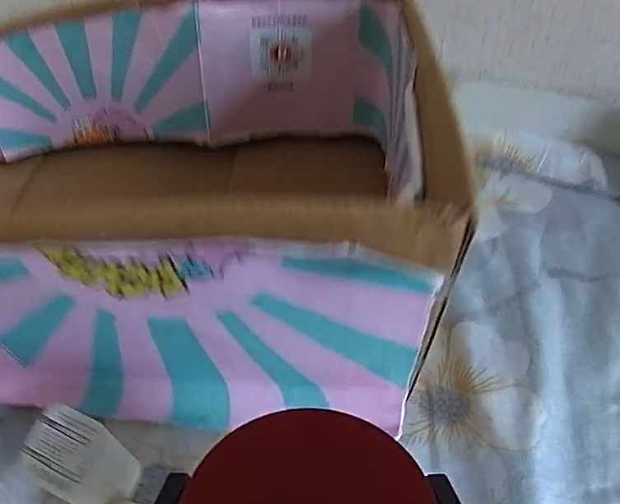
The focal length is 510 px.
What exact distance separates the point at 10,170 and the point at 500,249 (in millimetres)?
297

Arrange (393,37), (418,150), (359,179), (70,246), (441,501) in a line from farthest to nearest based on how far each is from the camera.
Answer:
(359,179) > (393,37) > (418,150) > (70,246) > (441,501)

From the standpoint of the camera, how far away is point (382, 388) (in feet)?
0.537

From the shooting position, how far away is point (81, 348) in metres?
0.155

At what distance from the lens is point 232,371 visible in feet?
0.526

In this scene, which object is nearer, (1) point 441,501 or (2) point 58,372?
(1) point 441,501

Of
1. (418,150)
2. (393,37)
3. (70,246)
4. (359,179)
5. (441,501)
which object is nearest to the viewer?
(441,501)

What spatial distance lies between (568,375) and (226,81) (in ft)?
0.713

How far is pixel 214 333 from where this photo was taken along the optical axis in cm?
14.4

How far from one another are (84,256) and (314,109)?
177 mm

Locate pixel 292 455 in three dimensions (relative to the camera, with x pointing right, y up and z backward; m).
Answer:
(-0.003, -0.039, -0.091)

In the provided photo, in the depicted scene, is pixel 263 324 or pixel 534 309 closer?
pixel 263 324

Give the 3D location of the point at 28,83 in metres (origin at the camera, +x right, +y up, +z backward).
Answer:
(-0.163, 0.108, -0.257)

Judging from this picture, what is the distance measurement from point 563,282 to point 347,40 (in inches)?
6.19

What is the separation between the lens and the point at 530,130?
0.943ft

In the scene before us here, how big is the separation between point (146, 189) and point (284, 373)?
15.3 centimetres

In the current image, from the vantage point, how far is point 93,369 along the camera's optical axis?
16.5 centimetres

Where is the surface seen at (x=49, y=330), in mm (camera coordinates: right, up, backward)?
(-84, -22, -148)

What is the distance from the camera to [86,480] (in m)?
0.137

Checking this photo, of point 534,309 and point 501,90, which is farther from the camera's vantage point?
point 501,90

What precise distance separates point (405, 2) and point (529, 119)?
0.125 m

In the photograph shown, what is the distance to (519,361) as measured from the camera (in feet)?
0.639

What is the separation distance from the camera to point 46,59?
24.7 centimetres
